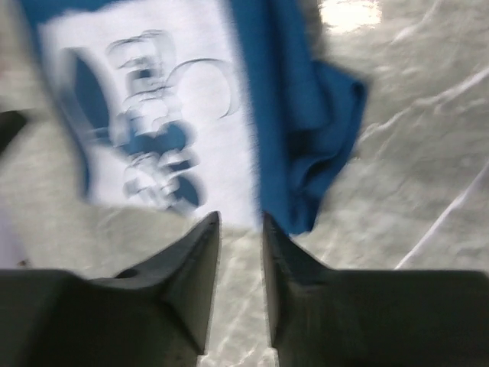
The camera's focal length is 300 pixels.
[request] Operator question: is the blue fabric at (308, 103) to the gripper's left in this view? Answer yes or no.
[reply] No.
[request] By how much, and which way, is the cloth at (199, 107) off to the side of the gripper?
[reply] Left by 2.5 centimetres.
[request] What's the distance from my viewpoint to the cloth at (199, 107)?
[reply] 17.8 centimetres.
